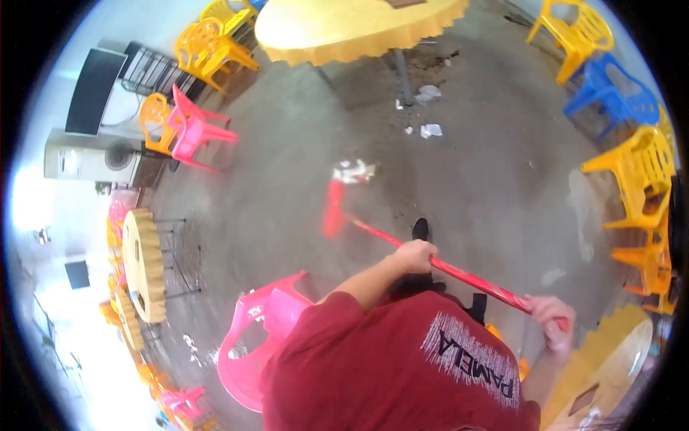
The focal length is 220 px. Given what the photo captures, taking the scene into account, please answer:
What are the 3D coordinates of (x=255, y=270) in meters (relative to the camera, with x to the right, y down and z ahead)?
(-0.757, 0.359, 1.635)

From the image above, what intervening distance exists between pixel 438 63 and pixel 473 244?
120.5 centimetres

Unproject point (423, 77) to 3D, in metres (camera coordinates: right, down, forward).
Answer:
(0.465, -0.940, 1.109)

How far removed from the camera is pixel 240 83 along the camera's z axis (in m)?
1.546

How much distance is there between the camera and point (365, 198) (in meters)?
1.339

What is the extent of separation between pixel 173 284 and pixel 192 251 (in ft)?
2.344

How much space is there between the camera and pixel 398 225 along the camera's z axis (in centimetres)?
132.8

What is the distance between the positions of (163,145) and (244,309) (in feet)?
6.248

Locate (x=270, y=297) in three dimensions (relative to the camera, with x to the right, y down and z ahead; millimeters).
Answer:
(-416, 375, 1055)

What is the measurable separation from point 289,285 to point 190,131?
1344mm

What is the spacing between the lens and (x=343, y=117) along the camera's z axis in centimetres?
133.1

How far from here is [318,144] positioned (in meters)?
1.415

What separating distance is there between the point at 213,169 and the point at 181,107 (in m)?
0.793

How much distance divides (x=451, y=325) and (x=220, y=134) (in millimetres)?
1907

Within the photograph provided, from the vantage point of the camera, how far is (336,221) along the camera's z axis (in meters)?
1.404

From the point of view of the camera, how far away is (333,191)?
4.544 ft

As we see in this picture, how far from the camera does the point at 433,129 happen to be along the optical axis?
1140mm

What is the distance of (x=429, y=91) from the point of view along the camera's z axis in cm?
111.7
